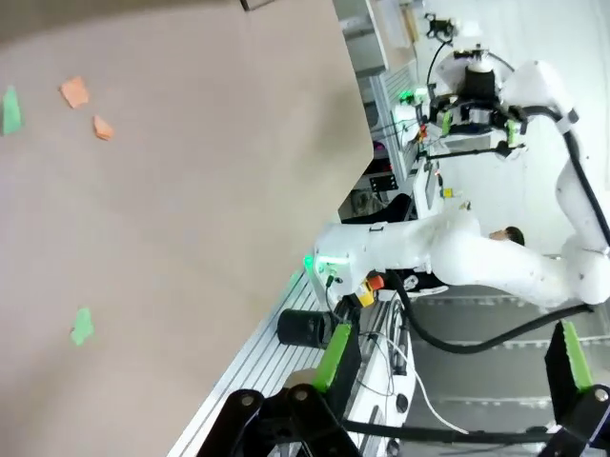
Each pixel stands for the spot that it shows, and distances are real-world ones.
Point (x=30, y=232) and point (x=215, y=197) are 26.8 cm apart.
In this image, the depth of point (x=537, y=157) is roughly 219.1 cm.
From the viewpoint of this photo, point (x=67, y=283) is 26.1 cm away.
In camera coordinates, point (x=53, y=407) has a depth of 21.2 cm.
